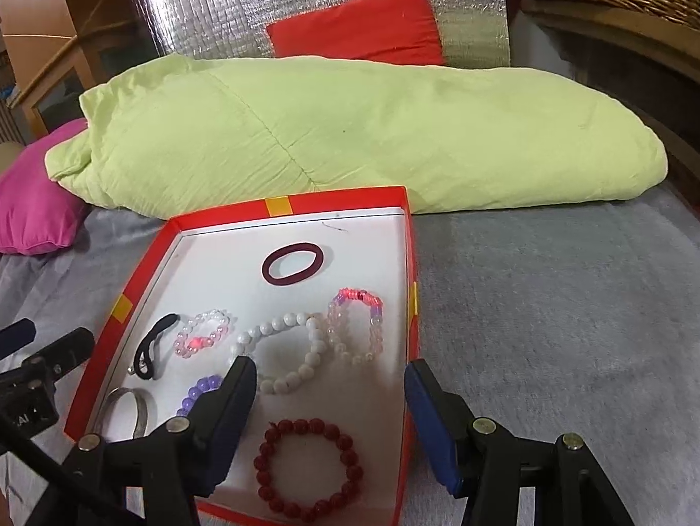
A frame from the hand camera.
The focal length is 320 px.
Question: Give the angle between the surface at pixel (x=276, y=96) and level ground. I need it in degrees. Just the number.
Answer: 37

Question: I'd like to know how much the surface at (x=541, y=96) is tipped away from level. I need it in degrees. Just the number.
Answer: 13

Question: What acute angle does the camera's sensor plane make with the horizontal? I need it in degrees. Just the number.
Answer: 47

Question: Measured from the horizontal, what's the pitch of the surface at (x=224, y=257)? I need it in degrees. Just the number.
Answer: 2

